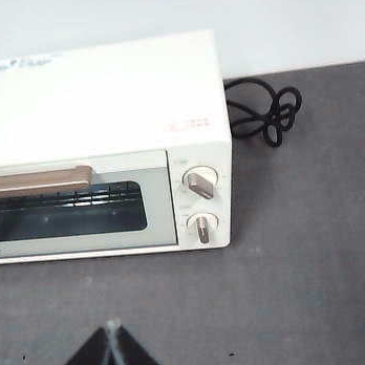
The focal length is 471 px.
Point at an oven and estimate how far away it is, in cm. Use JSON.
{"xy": [74, 113], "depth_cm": 52.0}
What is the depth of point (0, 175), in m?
0.50
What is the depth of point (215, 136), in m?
0.46
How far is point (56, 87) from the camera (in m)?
0.56
